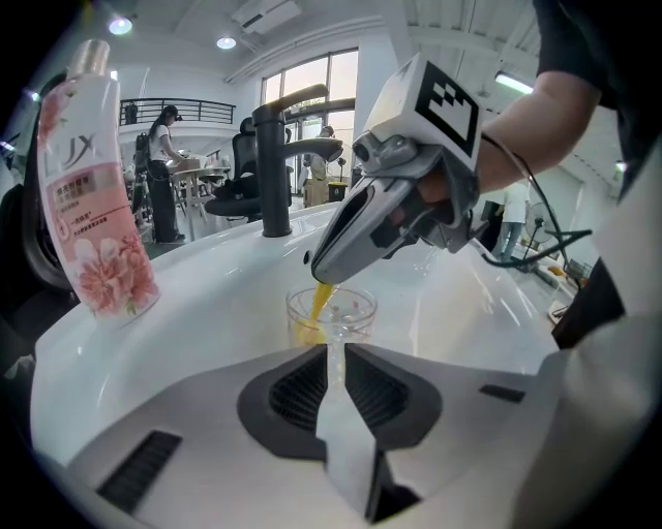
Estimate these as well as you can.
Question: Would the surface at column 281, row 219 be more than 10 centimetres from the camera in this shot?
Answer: Yep

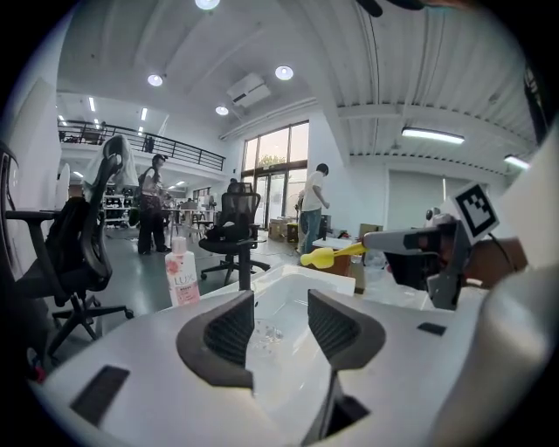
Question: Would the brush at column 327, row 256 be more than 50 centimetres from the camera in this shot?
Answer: Nope

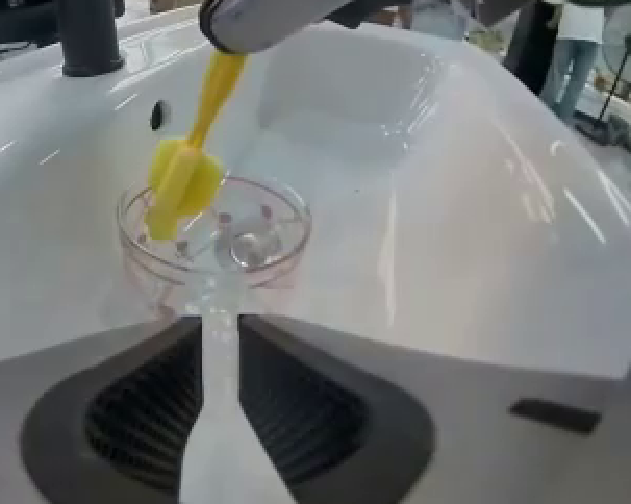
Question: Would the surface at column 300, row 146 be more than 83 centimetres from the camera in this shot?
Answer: Nope

